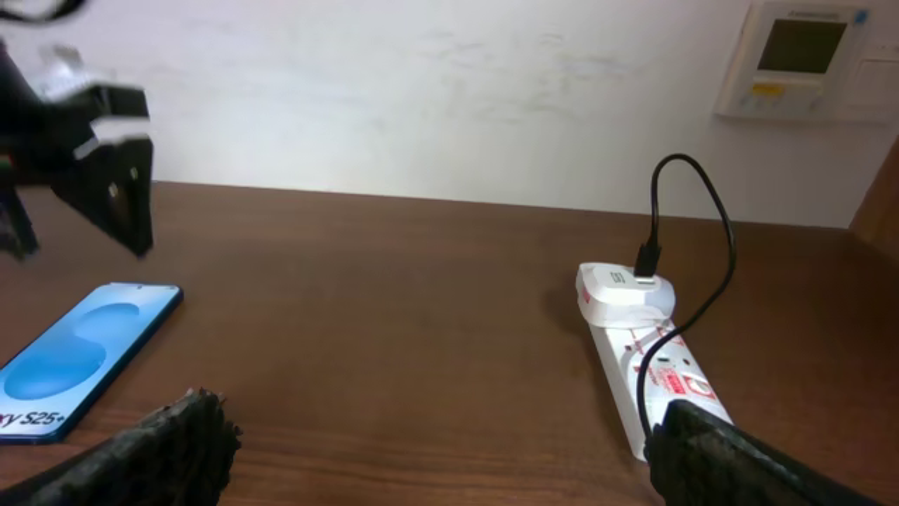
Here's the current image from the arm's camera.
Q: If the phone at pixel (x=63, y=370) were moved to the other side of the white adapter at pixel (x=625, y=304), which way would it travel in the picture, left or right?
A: right
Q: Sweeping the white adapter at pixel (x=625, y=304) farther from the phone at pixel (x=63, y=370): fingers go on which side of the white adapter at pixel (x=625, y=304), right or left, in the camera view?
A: left
